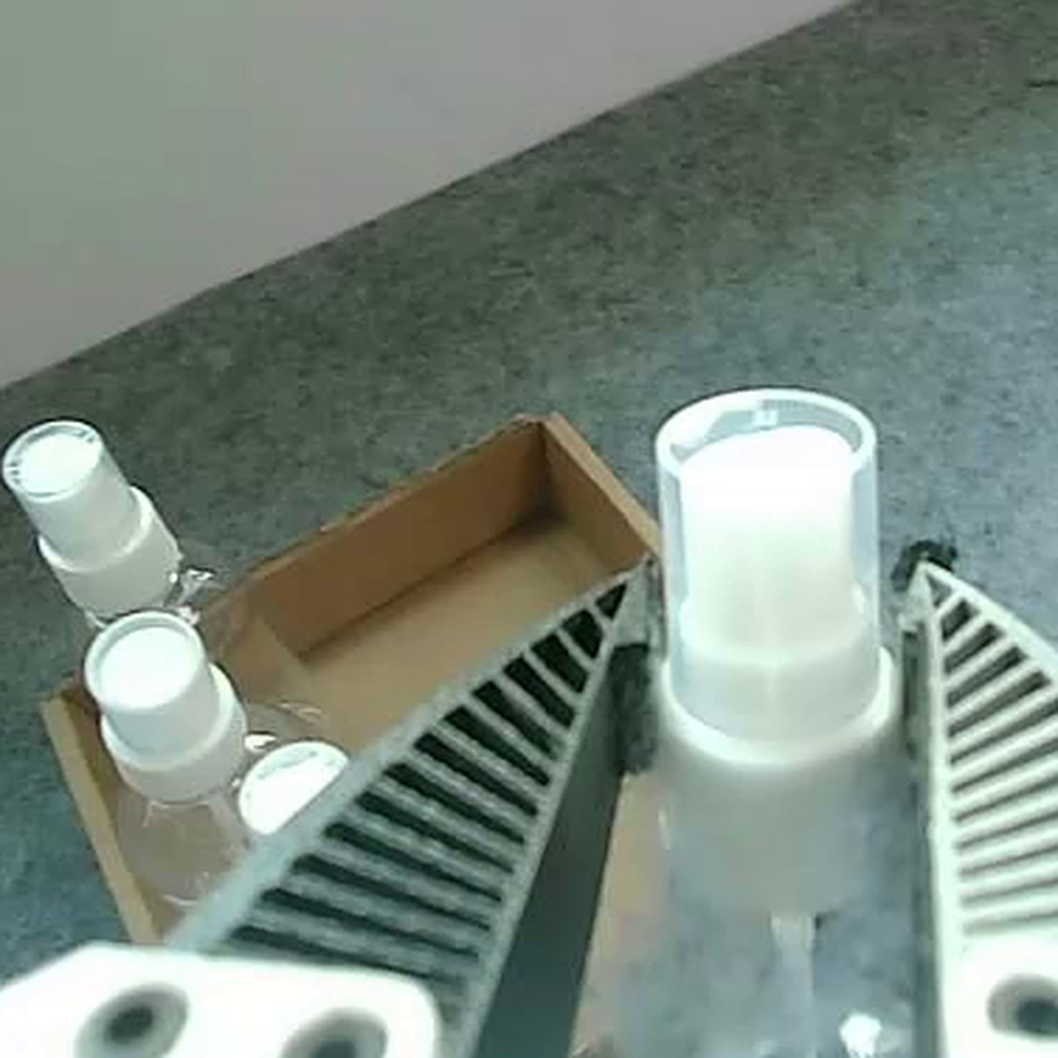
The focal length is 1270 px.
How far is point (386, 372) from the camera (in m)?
0.442
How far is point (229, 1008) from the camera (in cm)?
7.4
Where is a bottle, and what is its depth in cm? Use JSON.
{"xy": [212, 766], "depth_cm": 23.2}
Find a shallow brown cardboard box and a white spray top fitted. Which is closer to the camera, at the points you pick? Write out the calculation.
Shallow brown cardboard box: pixel (437, 575), depth ≈ 38.2 cm
White spray top fitted: pixel (105, 541), depth ≈ 25.0 cm
Comparison: 25.0 < 38.2
Closer to the camera: white spray top fitted
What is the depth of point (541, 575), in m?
0.381
